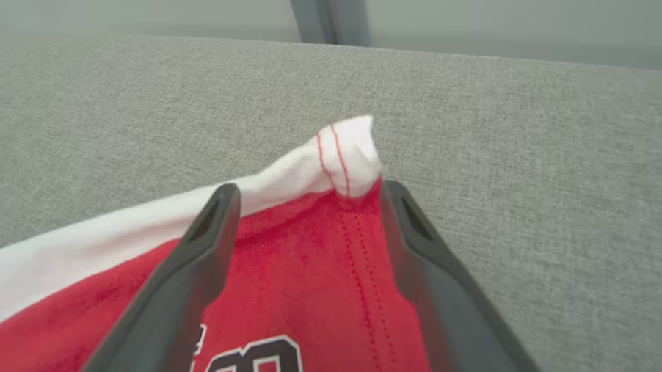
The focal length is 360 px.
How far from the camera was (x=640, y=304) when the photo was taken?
126mm

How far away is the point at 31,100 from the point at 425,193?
0.268 m

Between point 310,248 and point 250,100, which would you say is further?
point 250,100

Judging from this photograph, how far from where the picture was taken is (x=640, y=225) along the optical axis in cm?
14.1

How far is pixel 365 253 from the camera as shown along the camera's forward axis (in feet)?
0.447

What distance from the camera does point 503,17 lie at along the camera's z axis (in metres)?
0.423

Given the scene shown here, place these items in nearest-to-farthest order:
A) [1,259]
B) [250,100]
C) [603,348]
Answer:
[603,348] → [1,259] → [250,100]

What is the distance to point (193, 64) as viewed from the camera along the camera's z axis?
0.224 m

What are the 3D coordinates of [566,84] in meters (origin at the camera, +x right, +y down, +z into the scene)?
(0.114, -0.049, 0.182)

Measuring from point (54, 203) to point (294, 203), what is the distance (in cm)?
13.3

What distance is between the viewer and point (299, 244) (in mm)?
145

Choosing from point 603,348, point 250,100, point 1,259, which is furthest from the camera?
point 250,100

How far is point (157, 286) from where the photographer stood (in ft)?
0.234

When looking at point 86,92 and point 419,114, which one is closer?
point 419,114

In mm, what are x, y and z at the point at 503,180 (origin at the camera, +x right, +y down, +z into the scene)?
(71, -3, 157)

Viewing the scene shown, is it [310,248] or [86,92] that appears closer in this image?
[310,248]

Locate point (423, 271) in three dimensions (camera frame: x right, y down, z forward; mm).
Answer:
(19, 17, 77)

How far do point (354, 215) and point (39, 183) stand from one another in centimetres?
17.8

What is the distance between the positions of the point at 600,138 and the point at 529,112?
0.030 meters

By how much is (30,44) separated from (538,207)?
38.5 cm

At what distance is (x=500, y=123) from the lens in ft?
0.568

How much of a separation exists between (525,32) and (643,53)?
0.122 m

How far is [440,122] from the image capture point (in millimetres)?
177
